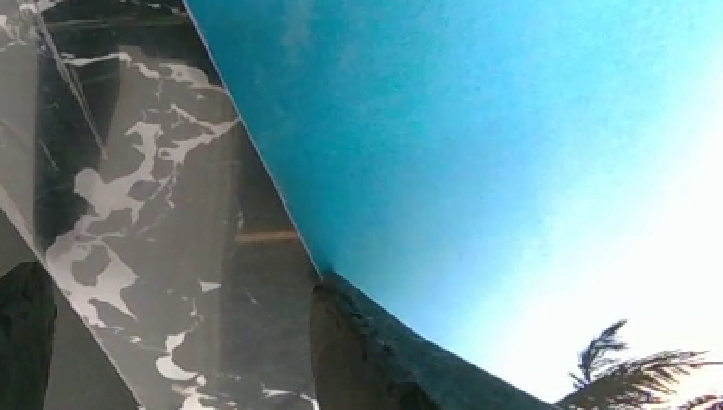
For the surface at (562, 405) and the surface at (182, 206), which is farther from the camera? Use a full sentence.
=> Comparing the surface at (562, 405) with the surface at (182, 206), the object at greater depth is the surface at (562, 405).
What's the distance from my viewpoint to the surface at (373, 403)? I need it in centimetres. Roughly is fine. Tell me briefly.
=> The surface at (373, 403) lies at roughly 10cm from the camera.
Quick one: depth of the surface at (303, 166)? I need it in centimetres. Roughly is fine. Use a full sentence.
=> The distance from the camera to the surface at (303, 166) is 13cm.
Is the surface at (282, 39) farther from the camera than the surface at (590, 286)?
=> No.
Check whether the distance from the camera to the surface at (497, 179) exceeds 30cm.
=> No.
